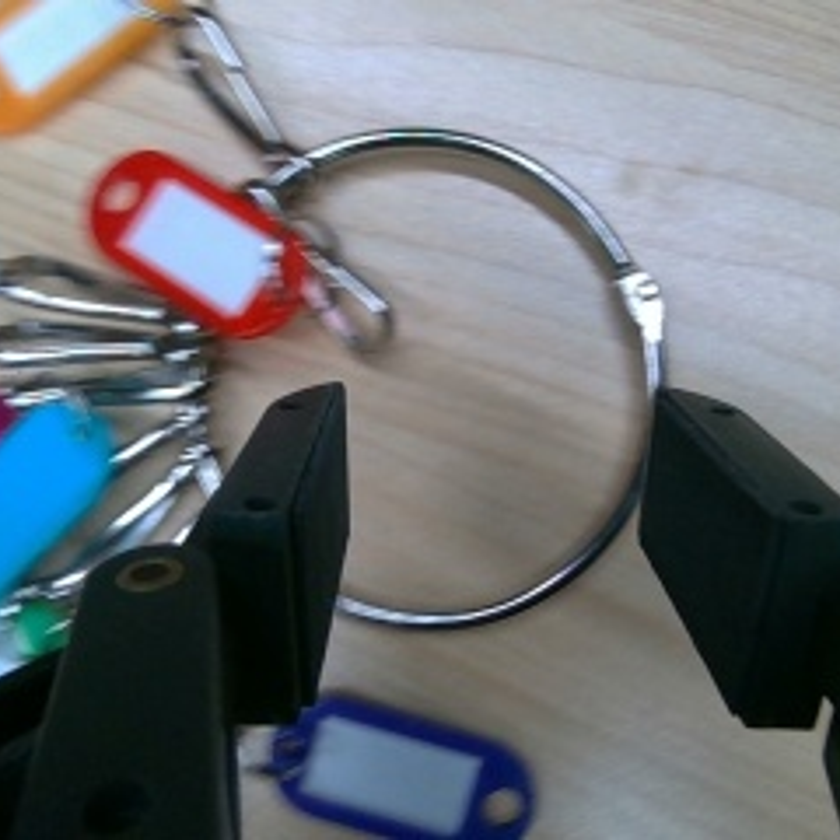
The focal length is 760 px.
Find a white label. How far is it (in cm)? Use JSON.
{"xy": [187, 236], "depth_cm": 13.2}
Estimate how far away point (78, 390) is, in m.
0.130
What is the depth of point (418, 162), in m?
0.140
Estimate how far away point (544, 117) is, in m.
0.140
